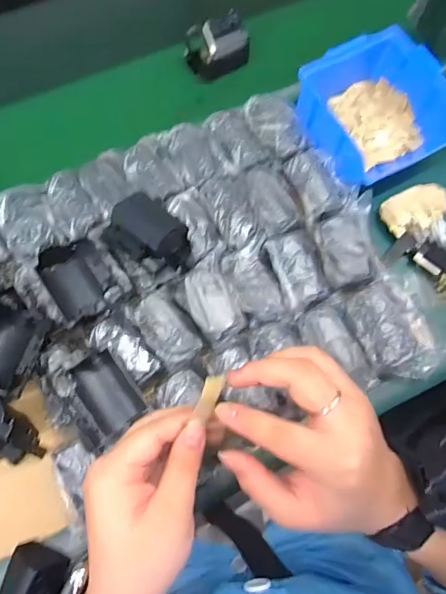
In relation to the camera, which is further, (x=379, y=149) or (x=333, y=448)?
(x=379, y=149)

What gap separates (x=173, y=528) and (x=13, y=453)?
7.81 inches

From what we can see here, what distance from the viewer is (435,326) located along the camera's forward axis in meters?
0.435

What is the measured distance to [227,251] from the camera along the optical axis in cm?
39.9

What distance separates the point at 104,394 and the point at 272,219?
0.711ft

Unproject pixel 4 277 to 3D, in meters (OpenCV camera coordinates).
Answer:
(-0.203, -0.018, 0.402)

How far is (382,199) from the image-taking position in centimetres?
46.0

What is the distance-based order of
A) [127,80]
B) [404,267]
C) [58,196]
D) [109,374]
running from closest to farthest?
[109,374] → [58,196] → [404,267] → [127,80]

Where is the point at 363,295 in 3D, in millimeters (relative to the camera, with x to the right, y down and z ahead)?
(125, -1, 391)

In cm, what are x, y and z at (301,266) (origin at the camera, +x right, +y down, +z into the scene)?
(7.1, -2.7, 39.5)

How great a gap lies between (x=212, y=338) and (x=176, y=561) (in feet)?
0.595

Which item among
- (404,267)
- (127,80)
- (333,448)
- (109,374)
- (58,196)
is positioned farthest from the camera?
(127,80)

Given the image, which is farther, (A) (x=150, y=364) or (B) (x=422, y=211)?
(B) (x=422, y=211)

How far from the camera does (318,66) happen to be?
44.6 centimetres

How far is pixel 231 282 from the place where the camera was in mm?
390

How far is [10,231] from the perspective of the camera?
39.9 cm

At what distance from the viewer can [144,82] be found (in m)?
0.602

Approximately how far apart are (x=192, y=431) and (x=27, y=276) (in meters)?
0.226

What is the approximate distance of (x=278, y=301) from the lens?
1.268 ft

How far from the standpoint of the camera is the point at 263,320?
1.257 ft

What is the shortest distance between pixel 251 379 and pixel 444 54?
49.4cm

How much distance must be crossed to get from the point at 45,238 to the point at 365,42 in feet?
1.228

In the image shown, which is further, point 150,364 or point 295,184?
point 295,184
